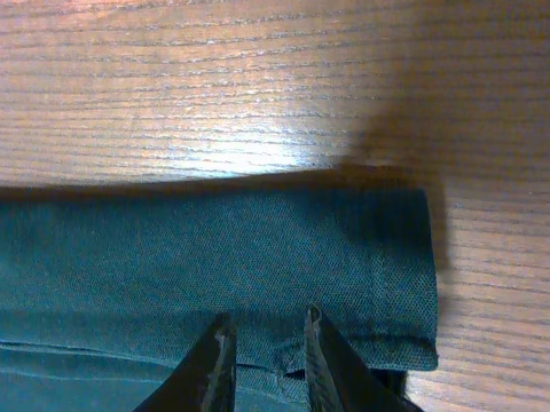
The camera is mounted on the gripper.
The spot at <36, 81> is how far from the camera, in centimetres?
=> About 15.3 cm.
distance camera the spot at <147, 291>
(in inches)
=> Its depth is about 5.9 in.
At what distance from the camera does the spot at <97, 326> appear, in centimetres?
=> Depth: 15.8 cm.
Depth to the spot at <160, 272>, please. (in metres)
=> Approximately 0.147 m.
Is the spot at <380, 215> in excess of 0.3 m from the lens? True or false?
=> false
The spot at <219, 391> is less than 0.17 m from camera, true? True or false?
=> true
